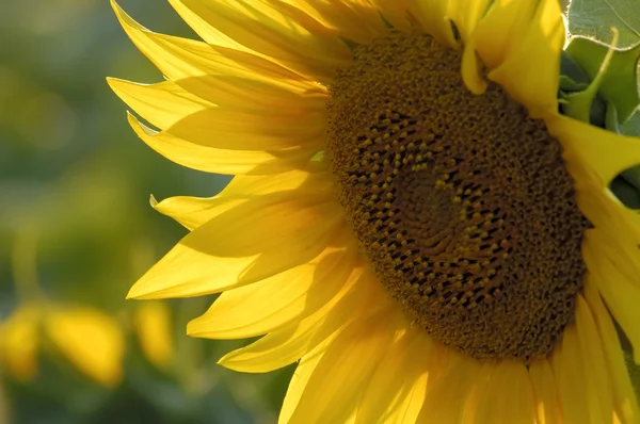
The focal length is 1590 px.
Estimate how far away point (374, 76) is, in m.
0.544
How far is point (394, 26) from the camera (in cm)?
53.4
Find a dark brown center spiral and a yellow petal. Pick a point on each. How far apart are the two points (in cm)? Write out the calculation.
Dark brown center spiral: pixel (456, 199), depth ≈ 53.0 cm
Yellow petal: pixel (244, 246), depth ≈ 56.4 cm
Gap across the image ≈ 7.4 cm
Depth gap = 56.4 − 53.0 = 3.4 cm
Distance = √(gap across the image² + depth gap²) = √(7.4² + 3.4²) = 8.1 cm
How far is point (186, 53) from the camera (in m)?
0.539
